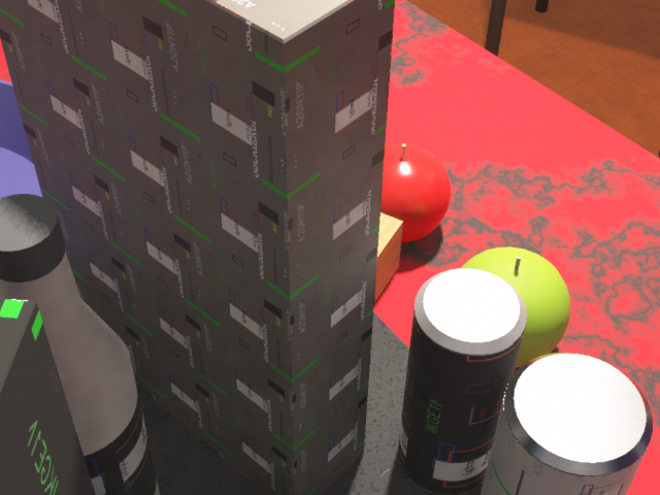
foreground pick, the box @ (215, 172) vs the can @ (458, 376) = box
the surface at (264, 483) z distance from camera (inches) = 21.4
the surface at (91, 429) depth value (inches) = 16.7
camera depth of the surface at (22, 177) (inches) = 28.3
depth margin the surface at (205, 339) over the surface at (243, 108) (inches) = 5.4
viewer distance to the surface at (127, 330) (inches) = 22.0
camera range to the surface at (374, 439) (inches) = 22.7
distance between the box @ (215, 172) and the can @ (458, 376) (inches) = 6.2
